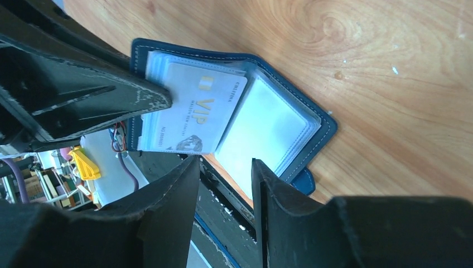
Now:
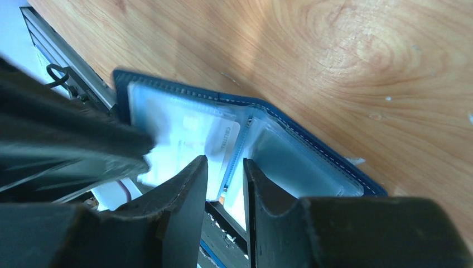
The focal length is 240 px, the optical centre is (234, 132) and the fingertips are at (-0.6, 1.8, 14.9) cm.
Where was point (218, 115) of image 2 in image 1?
[229, 72]
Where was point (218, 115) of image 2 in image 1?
[228, 72]
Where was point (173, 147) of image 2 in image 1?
[186, 108]
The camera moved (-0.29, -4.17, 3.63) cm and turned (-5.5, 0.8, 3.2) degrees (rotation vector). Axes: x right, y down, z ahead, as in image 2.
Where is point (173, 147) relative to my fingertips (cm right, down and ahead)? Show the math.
Match in image 1: (186, 108)
Lens distortion: small
Corrected for the turn = (186, 108) rotated by (5.5, -0.8, -3.2) degrees = (180, 87)
Shift in y = 87 - 147 = -60 px
Pixels from centre = 87 - 132 = -45 px
Depth = (focal length × move down - pixels from centre × move ahead) / shift = (240 × (-4.17) - (-45) × 3.63) / (-60) = (-1000.8 - (-163.35)) / (-60) = -837.45 / (-60) = 14.0 cm
Right of the camera = (x - centre x) × depth / focal length = (173 - 234) × 14.0 / 240 = -3.6 cm
Down from the camera = (y - centre y) × depth / focal length = (147 - 132) × 14.0 / 240 = 0.9 cm
Offset = (right, down, depth) - fingertips = (-3.6, 0.9, 14.0) - (-0.6, 1.8, 14.9) = (-3.0, -0.9, -0.9) cm
Would closing now pinch that exact spot? maybe
